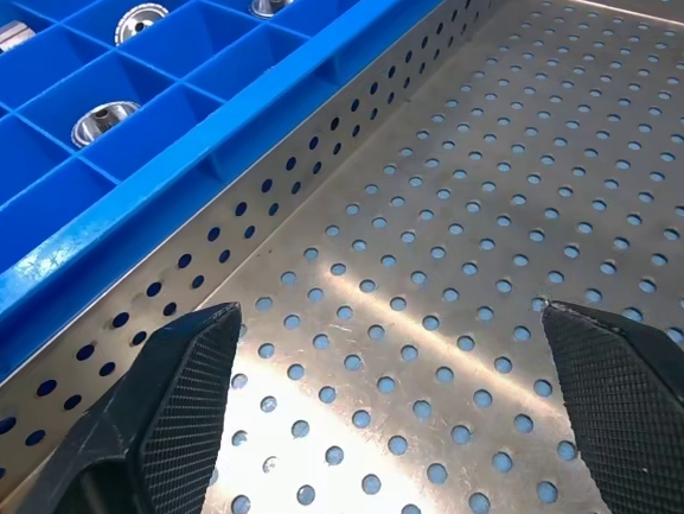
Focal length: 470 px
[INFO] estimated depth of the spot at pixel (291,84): 20 cm
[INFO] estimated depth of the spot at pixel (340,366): 19 cm
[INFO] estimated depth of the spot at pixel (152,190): 16 cm
